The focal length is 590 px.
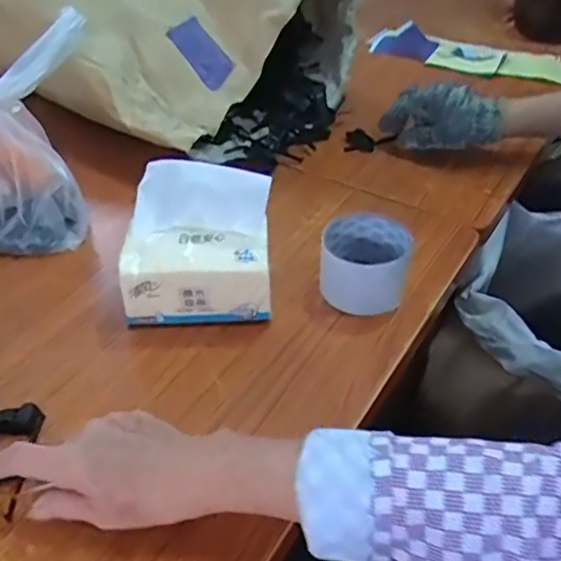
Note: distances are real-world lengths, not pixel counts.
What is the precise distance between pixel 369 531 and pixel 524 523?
0.276ft

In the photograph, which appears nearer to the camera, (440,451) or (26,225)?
(440,451)

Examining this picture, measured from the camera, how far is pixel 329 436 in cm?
36.7

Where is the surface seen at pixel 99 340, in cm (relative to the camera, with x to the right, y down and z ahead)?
(-16.3, 5.4, 53.2)

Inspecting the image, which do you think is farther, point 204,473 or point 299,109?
point 299,109

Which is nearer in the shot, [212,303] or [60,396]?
[60,396]

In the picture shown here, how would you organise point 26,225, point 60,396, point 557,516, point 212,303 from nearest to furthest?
1. point 557,516
2. point 60,396
3. point 212,303
4. point 26,225

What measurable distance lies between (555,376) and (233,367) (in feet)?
1.08

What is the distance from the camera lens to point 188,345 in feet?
1.74

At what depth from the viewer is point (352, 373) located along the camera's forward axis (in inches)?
19.59

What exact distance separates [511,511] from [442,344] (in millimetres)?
469

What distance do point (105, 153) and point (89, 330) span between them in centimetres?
34.3

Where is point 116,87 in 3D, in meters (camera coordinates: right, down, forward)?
(-0.197, -0.232, 0.710)

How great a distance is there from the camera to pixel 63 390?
488mm

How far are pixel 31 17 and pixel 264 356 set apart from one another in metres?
0.57

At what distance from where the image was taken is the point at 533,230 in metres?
0.81

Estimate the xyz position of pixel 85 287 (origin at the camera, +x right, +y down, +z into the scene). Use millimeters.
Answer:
(-190, 7, 577)

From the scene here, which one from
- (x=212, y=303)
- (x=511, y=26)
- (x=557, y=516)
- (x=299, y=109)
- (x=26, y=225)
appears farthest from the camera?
(x=511, y=26)

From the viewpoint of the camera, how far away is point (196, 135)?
26.88 inches

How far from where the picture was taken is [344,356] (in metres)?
0.51

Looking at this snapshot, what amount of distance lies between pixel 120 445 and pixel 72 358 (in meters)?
0.16

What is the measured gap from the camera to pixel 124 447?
0.38 m

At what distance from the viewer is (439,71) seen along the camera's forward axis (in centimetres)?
100.9
